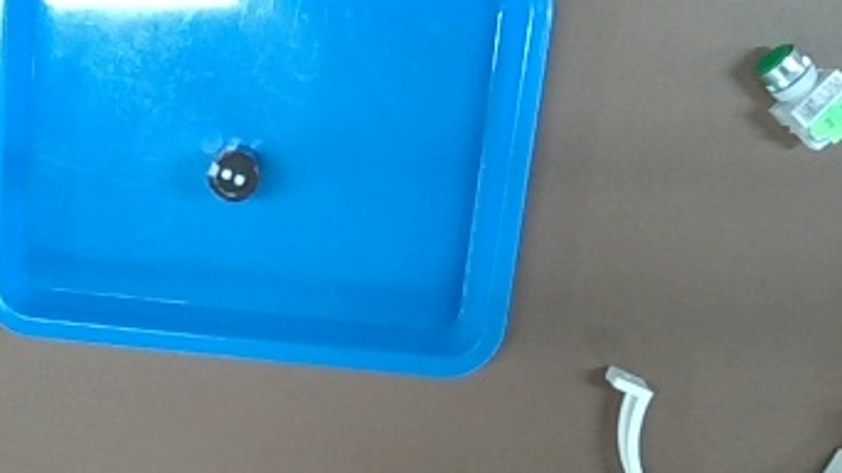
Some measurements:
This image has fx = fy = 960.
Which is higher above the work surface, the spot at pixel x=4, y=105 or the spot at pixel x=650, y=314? The spot at pixel x=4, y=105 is higher.
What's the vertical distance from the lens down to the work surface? It's 60.5 centimetres up.
